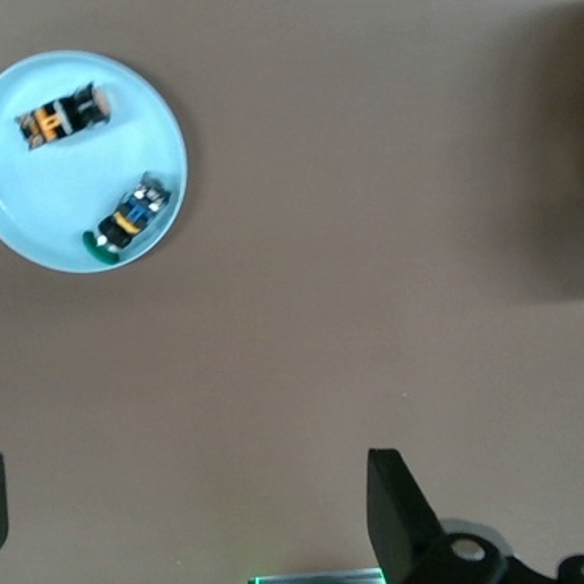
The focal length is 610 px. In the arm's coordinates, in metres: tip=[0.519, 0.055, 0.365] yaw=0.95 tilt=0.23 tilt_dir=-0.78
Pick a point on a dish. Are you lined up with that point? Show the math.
Dish: pixel (19, 201)
Where the gripper would land: (233, 165)
Offset right in the picture ≈ -0.187 m
Offset up in the picture ≈ -0.028 m
Picture right, in the arm's axes = (cos(yaw), sin(yaw)) = (cos(0.95), sin(0.95)) = (0.582, 0.813)
Picture up, in the arm's axes = (-sin(yaw), cos(yaw)) = (-0.813, 0.582)
Move = offset right * picture right + offset up * picture up = -0.187 * (0.582, 0.813) + (-0.028) * (-0.813, 0.582) = (-0.086, -0.168) m
New position = tip + move = (0.519, 0.055) + (-0.086, -0.168) = (0.433, -0.113) m
Length of the move = sqrt((-0.086)^2 + (-0.168)^2) = 0.189 m
Lined up (within 0.02 m)? 0.189 >= 0.02, so no
